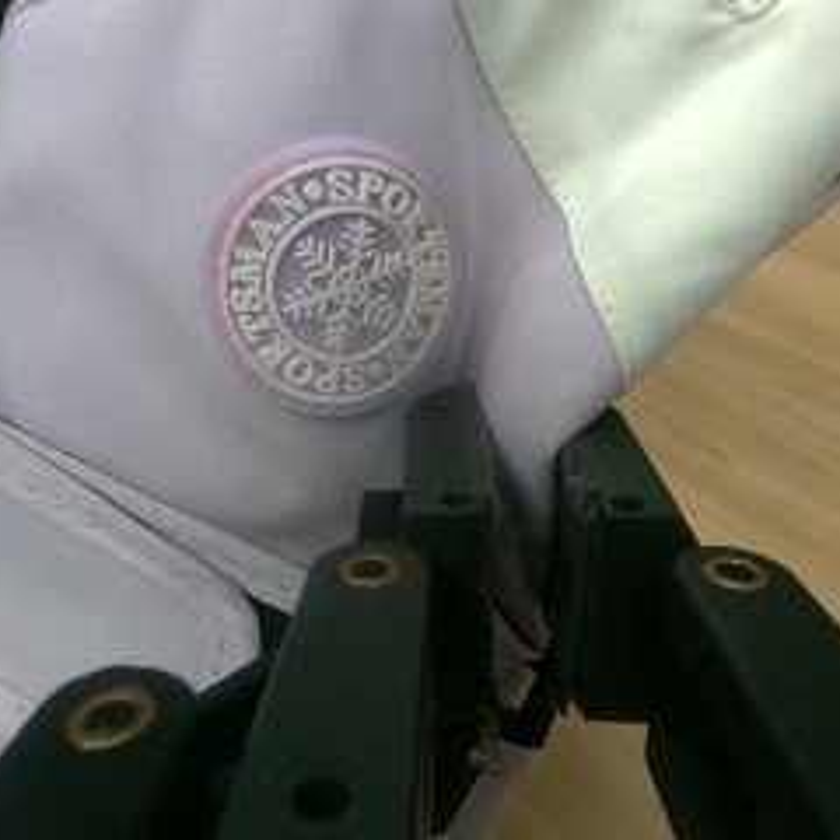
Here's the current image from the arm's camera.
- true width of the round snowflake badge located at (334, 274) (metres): 0.029
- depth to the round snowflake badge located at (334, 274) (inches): 3.6
